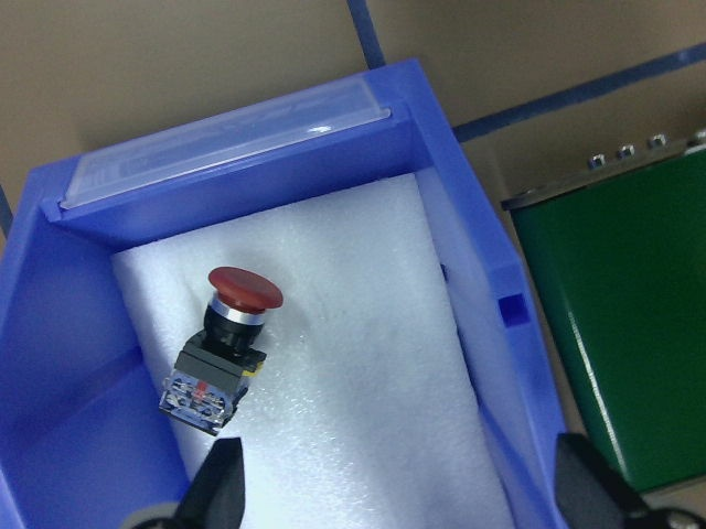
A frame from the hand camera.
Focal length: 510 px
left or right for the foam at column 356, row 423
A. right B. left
B.
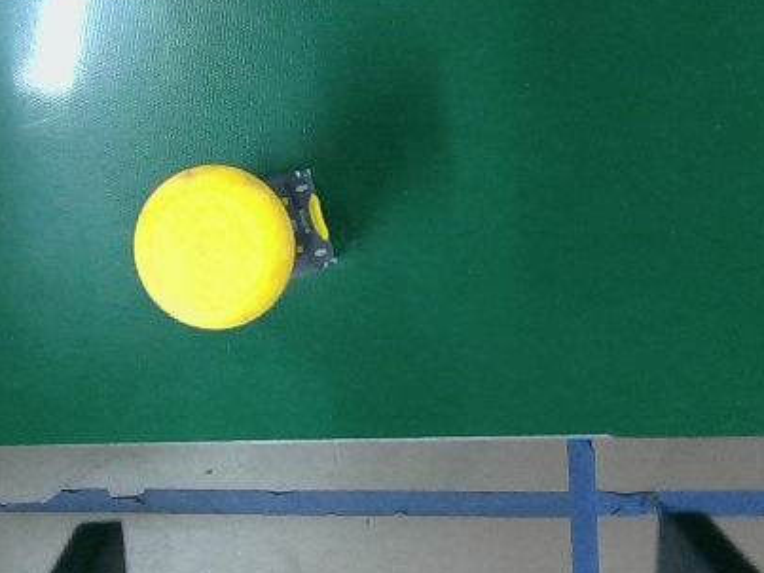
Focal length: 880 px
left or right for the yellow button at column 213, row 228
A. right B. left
B.
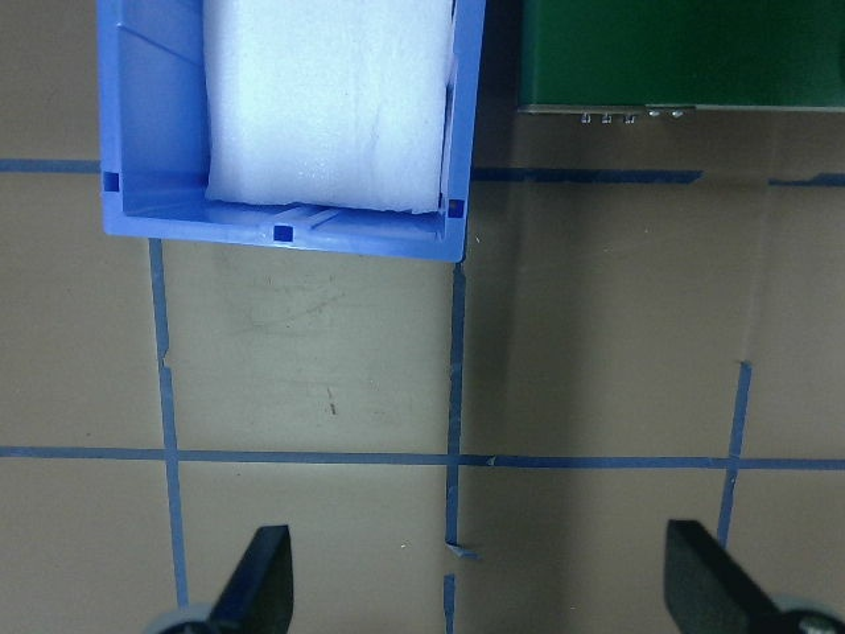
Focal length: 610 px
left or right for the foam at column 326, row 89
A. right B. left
B.
